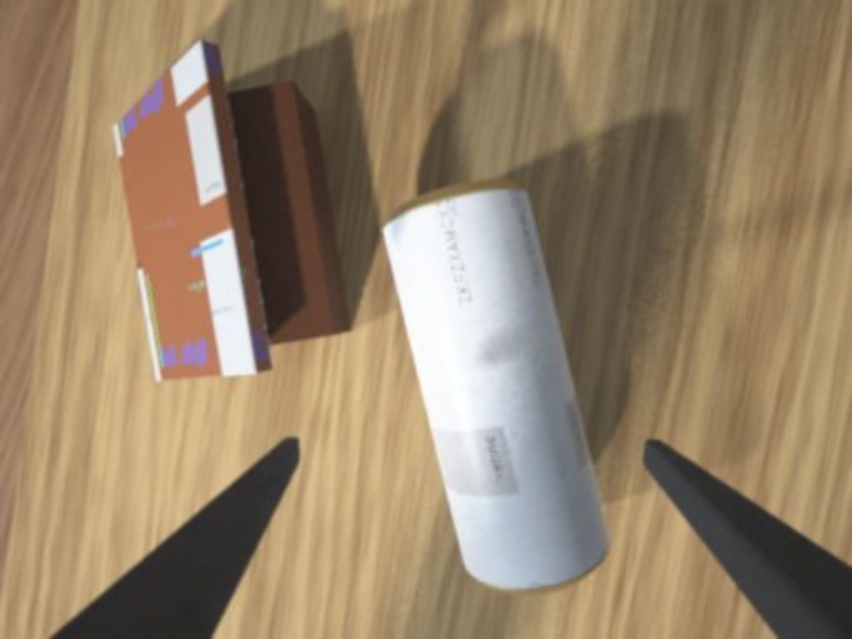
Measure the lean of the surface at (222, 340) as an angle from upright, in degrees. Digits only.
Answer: 55
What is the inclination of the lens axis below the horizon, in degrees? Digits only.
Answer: 86
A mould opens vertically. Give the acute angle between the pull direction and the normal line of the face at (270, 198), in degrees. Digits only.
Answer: 0
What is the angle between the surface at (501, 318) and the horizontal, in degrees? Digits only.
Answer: 13
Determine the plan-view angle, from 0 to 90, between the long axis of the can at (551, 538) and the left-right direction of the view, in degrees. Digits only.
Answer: 76
